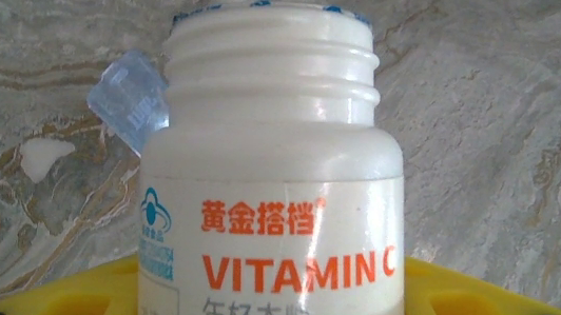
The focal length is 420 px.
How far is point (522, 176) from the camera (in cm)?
23.1
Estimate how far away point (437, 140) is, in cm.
22.7
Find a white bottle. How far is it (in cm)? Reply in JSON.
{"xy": [271, 244], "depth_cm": 5.4}
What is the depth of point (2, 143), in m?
0.175
